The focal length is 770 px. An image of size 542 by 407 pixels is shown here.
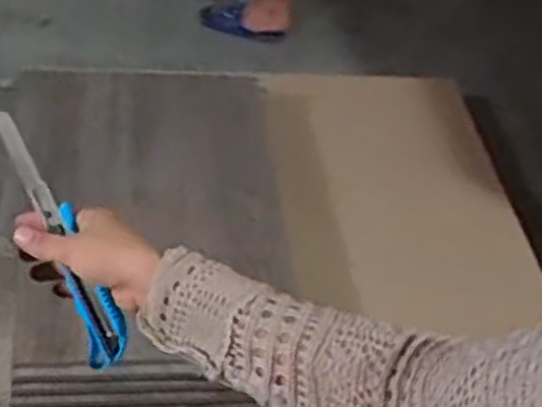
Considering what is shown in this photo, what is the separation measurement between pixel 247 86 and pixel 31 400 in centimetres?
109.3

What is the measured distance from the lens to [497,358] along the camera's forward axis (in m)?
0.376

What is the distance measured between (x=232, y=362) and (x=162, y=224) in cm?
163.5

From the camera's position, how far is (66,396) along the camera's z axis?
1.316 meters

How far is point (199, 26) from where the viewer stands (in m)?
2.841

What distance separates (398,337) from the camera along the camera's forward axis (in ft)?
1.587

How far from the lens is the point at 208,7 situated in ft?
9.271

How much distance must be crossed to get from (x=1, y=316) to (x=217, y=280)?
0.169 metres

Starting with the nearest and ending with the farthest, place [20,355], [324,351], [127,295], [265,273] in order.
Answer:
1. [324,351]
2. [127,295]
3. [20,355]
4. [265,273]

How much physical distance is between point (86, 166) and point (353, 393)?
170.3 centimetres

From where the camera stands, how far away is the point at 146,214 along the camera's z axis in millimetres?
2111

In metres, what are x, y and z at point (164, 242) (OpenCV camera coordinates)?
(-0.301, 0.110, 2.151)

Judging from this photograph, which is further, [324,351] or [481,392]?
[324,351]

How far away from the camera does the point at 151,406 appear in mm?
1360

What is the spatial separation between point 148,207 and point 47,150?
0.313m

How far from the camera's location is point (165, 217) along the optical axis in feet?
6.892

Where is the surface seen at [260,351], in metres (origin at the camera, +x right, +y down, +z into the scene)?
(-0.007, 0.097, 0.501)

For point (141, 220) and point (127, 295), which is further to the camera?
point (141, 220)

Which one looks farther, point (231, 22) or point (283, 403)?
point (231, 22)

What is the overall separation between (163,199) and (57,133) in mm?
336

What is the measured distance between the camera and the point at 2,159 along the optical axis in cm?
194.5

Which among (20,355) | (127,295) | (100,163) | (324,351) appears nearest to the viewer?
(324,351)

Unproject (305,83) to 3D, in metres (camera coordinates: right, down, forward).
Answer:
(0.102, -0.361, 2.354)
